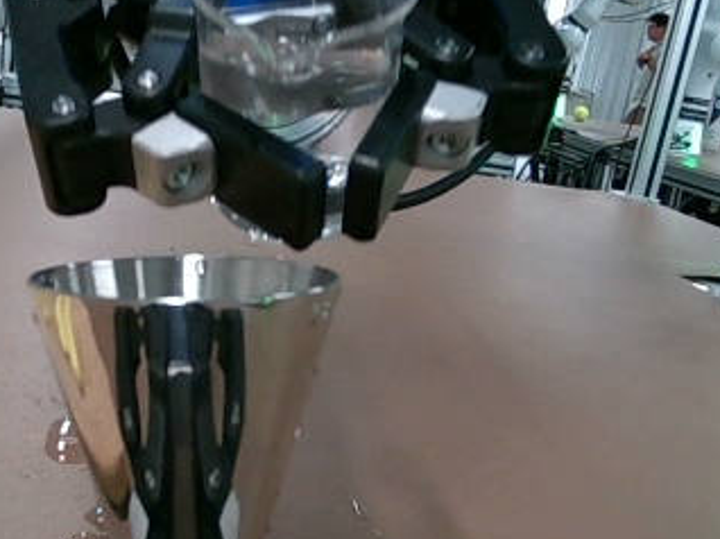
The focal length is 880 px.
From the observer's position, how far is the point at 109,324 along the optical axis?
10.5 centimetres

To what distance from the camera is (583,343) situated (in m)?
0.64

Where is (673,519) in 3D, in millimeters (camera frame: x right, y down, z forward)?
(133, 108, 395)

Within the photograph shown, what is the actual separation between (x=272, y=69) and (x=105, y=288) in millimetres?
88

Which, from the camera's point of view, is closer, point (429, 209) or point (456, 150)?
point (456, 150)

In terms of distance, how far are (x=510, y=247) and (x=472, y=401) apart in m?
0.47

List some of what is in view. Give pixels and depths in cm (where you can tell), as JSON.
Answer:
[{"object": "steel cup", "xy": [177, 363], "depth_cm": 10.5}, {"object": "beaker", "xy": [302, 23]}]

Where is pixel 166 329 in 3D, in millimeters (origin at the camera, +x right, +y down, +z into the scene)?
(-24, 7, 105)

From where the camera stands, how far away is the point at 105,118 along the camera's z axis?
20.2cm

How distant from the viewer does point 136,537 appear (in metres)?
0.11

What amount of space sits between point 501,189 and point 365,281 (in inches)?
29.28

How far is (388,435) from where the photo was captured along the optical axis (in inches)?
16.63

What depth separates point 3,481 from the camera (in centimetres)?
31.1

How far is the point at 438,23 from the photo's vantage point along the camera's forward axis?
0.793 feet

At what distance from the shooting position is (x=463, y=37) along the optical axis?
0.787 ft

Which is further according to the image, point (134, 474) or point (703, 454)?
point (703, 454)

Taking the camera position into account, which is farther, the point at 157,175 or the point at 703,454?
the point at 703,454

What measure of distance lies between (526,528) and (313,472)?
0.09 m
